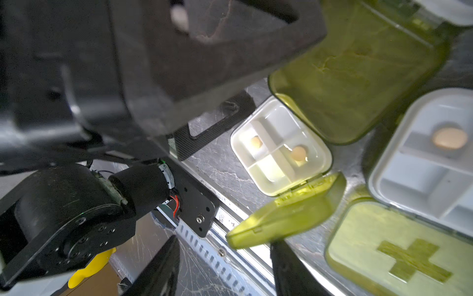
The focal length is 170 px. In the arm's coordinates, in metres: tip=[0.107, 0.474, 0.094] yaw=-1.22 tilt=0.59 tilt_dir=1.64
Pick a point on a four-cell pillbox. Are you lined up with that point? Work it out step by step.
Four-cell pillbox: pixel (281, 154)
Spot straight below the gripper: (233, 237)
Gap right in the image ≈ 0.007 m
Gap up in the image ≈ 0.031 m
Image right, in the arm's axes = (cos(yaw), sin(yaw)) = (cos(-1.22), sin(-1.22)) = (0.344, -0.939)
Image up, in the arm's axes = (-sin(yaw), cos(yaw)) = (0.939, 0.344)
Move = gap right * image right + gap up * image up = 0.007 * (0.344, -0.939) + 0.031 * (0.939, 0.344) = (0.032, 0.004) m
Goal = tip + move = (0.107, 0.474) + (0.032, 0.004) = (0.139, 0.478) m
Length of the move = sqrt(0.032^2 + 0.004^2) = 0.032 m
Lined up (within 0.02 m)? 0.032 >= 0.02, so no
